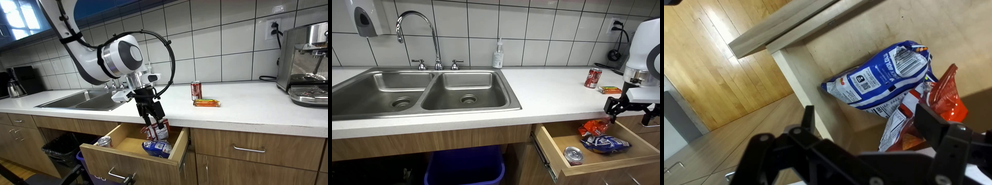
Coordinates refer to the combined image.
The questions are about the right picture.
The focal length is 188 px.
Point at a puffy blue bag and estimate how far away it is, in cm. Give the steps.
Position in the image: (881, 76)
Opposite edges: (847, 104), (931, 59)
Size in the image = √((931 - 847)² + (104 - 59)²) = 95 px
Actual size ≈ 12.0 cm
Distance from the camera = focal length · actual size / size in the image = 188 · 12.0 / 95 = 23.7 cm
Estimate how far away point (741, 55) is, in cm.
21.7
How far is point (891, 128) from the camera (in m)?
0.23
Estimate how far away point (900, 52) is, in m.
0.22
